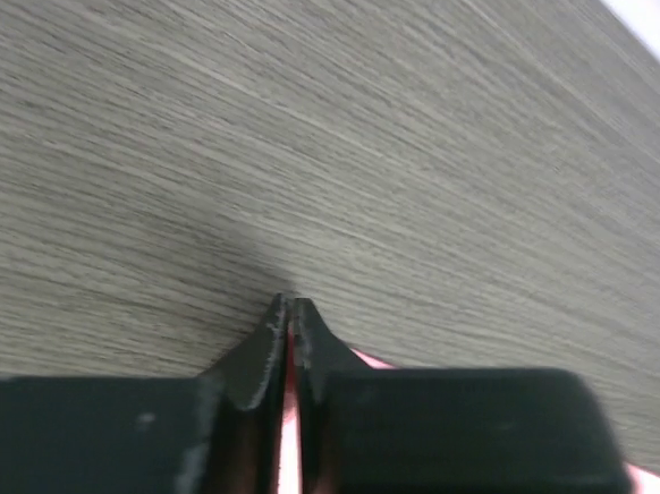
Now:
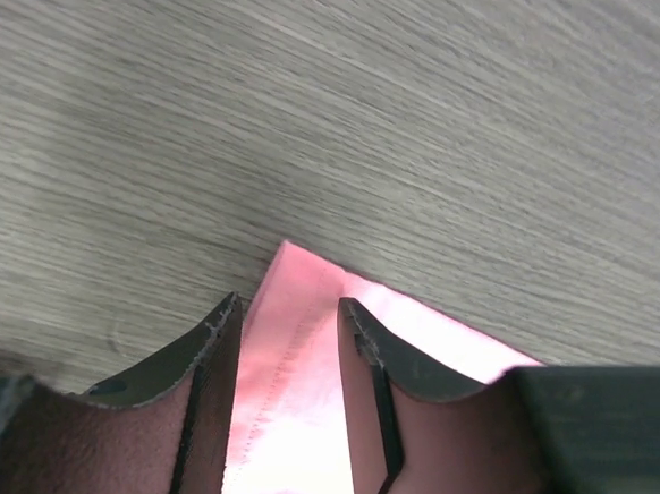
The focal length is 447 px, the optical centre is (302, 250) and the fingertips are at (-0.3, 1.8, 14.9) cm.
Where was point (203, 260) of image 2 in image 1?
[127, 322]
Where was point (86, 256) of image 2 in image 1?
out of view
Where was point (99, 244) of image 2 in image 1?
[1, 313]
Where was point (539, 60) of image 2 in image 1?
[462, 112]
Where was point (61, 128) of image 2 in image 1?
out of view
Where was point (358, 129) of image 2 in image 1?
[294, 179]
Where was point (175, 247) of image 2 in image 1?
[94, 311]
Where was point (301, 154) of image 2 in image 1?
[234, 206]
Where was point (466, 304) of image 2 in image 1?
[400, 348]
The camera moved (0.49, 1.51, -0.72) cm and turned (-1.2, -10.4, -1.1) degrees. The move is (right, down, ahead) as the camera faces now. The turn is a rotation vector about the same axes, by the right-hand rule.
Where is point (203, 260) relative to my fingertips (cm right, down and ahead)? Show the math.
Same point in image 1: (127, 322)
Lens distortion: small
Without the rotation = (127, 322) rotated by (1.2, 10.4, 1.1) degrees = (214, 307)
Disparity in y = 307 − 260 = 47 px
Pixels from centre = 307 − 250 = 57 px
Depth = (focal length × move down − pixels from centre × move ahead) ÷ disparity = (447 × 1.51 − 57 × (-0.72)) ÷ 47 = (674.97 − (-41.04)) ÷ 47 = 716.01 ÷ 47 = 15.2 cm
Right of the camera = (x − centre x) × depth ÷ focal length = (203 − 302) × 15.2 ÷ 447 = -3.4 cm
Down from the camera = (y − centre y) × depth ÷ focal length = (260 − 250) × 15.2 ÷ 447 = 0.3 cm
From the fingertips = (right, down, depth) − fingertips = (-3.4, 0.3, 15.2) − (-0.3, 1.8, 14.9) = (-3.1, -1.5, 0.3) cm
Between the fingers? maybe
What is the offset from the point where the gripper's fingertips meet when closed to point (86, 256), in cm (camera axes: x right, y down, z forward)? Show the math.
Same point in image 1: out of view, so can't triangulate
Depth by eye ≈ 14.0 cm
Right of the camera = (x − centre x) × depth ÷ focal length = (86 − 302) × 14.0 ÷ 447 = -6.8 cm
Down from the camera = (y − centre y) × depth ÷ focal length = (256 − 250) × 14.0 ÷ 447 = 0.2 cm
From the fingertips = (right, down, depth) − fingertips = (-6.8, 0.2, 14.0) − (-0.3, 1.8, 14.9) = (-6.5, -1.6, -0.9) cm
Between the fingers? no
